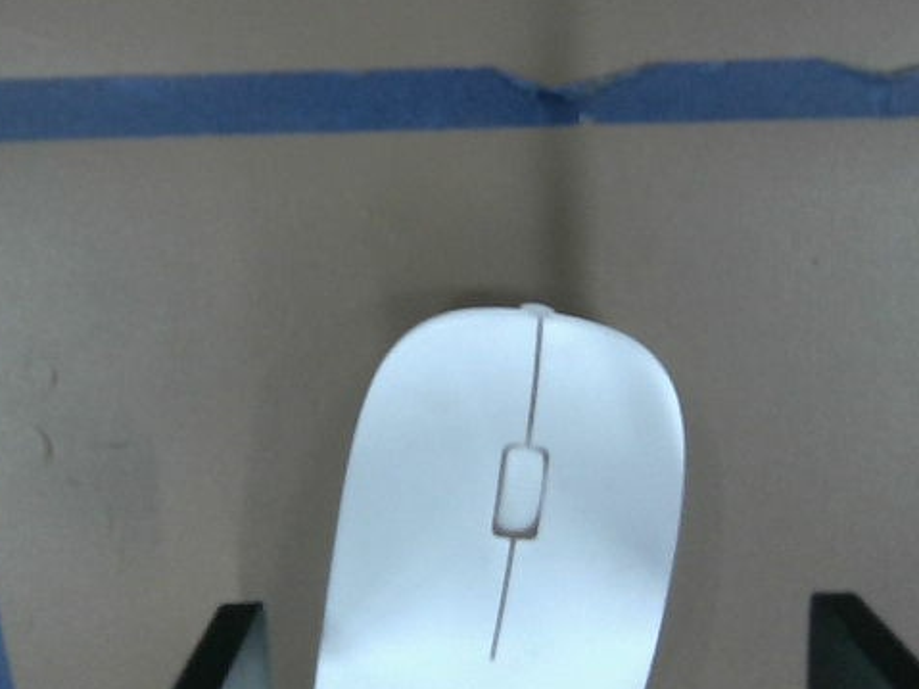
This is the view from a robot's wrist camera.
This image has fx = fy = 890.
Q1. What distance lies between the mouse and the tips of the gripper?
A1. About 0.022 m.

